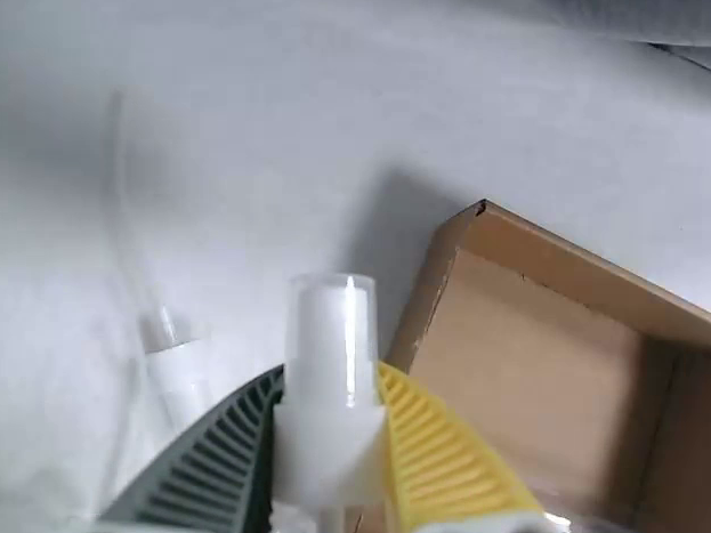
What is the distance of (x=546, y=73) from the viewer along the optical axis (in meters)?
0.283

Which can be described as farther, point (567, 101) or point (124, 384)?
point (567, 101)

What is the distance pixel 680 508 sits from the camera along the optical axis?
243 millimetres

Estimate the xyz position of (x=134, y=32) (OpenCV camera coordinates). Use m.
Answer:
(-0.100, -0.106, 0.235)

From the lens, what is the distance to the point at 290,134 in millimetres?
247

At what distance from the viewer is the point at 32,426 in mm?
211

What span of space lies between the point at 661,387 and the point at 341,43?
24.5 cm

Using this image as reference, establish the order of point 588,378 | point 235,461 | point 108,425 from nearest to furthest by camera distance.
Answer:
point 235,461 < point 108,425 < point 588,378

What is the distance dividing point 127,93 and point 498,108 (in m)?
0.183

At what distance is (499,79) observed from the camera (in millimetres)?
276

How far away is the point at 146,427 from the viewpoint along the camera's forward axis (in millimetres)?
220

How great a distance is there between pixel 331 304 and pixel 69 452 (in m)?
0.166

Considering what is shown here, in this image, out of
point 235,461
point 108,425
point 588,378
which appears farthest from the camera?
point 588,378

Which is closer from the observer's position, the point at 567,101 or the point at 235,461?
the point at 235,461

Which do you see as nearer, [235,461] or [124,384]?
[235,461]

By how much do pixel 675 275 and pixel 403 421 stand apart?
253 millimetres

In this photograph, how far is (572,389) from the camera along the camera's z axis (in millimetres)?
264

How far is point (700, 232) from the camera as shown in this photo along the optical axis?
0.964 feet

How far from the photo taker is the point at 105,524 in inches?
2.84

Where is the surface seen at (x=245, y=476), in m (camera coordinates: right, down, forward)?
(-0.018, 0.035, 0.085)

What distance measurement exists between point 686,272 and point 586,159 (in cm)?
8.6

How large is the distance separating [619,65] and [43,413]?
33.8 cm

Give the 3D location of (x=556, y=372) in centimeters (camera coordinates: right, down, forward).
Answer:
(10.3, 5.4, 26.3)
